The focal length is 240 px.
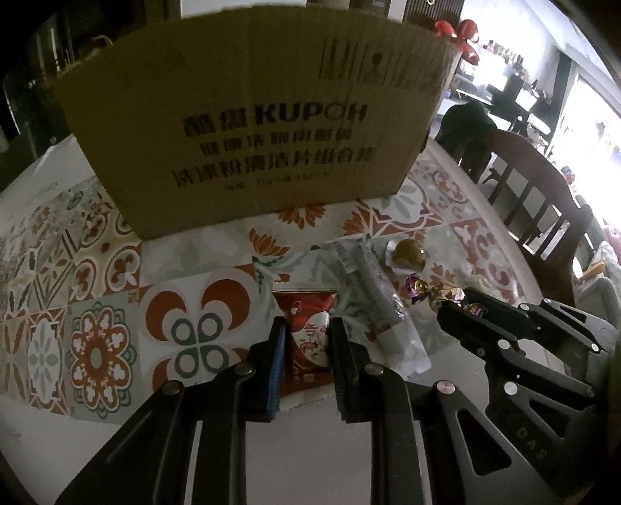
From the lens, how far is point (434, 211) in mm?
206

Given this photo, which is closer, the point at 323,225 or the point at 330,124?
the point at 330,124

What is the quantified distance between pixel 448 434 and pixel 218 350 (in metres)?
0.128

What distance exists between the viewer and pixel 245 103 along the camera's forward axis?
0.096 m

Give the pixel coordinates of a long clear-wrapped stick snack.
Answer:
[382,307]

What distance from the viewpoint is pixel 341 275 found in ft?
0.536

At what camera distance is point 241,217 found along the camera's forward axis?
0.587ft

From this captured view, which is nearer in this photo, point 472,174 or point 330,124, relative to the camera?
point 330,124

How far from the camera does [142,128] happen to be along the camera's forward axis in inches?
3.37

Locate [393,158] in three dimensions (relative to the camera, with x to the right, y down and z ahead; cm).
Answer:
(6.5, -8.0, 15.9)

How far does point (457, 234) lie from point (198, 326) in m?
0.231

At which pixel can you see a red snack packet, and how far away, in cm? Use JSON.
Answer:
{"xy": [311, 334], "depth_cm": 10.9}

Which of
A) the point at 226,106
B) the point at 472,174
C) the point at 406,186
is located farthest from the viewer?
the point at 472,174

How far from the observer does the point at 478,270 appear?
177mm

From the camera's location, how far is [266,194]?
6.43 inches

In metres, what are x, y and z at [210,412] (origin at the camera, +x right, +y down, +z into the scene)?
(-0.028, 0.043, 0.056)

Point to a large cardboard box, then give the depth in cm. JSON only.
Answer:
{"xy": [248, 127], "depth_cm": 11.1}

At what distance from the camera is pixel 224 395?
65mm

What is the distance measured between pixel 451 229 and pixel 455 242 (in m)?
0.015

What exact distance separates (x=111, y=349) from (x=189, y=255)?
9.5 cm
